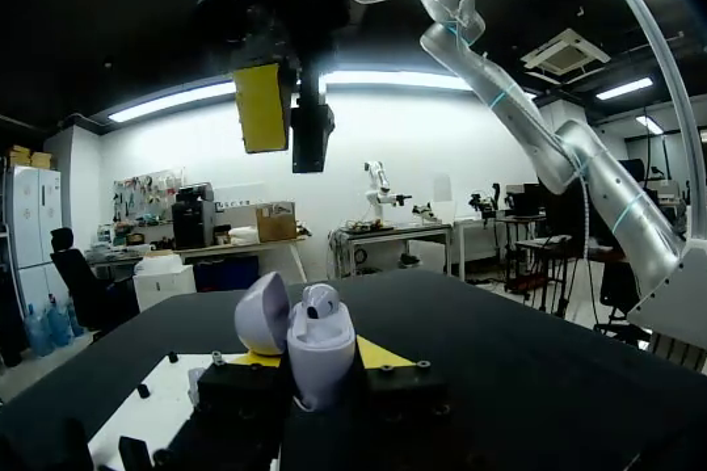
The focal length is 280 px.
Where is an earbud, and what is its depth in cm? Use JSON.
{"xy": [319, 295], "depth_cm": 10.8}
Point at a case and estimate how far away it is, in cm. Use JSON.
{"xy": [319, 354], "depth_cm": 8.6}
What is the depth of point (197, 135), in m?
2.97
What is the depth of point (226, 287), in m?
2.65
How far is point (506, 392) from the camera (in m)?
0.17
